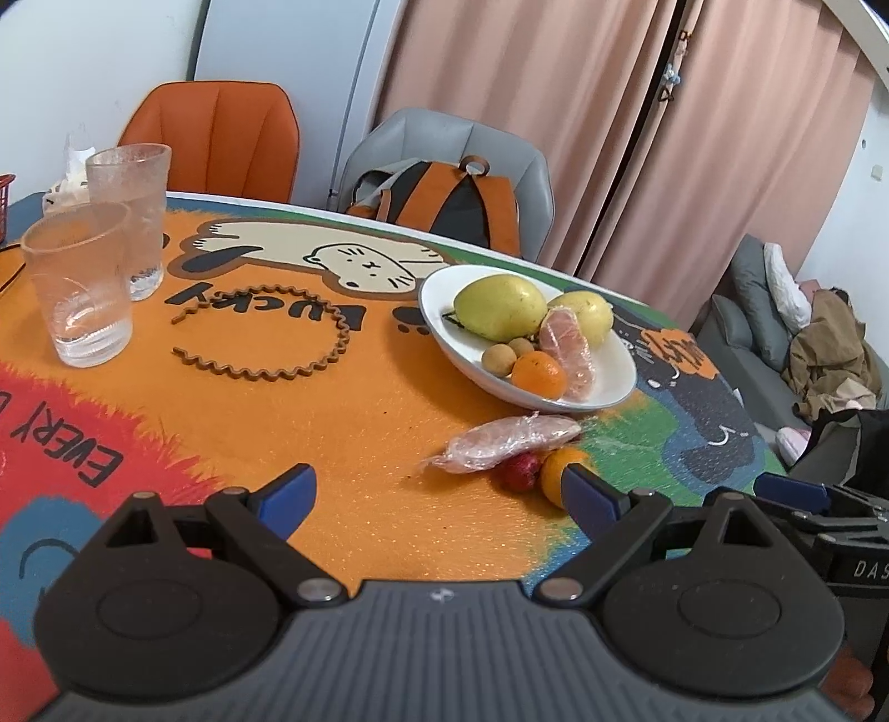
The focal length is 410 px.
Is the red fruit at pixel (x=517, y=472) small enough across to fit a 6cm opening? Yes.
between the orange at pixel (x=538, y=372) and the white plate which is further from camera The white plate.
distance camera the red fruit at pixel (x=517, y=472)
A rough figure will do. About 25cm.
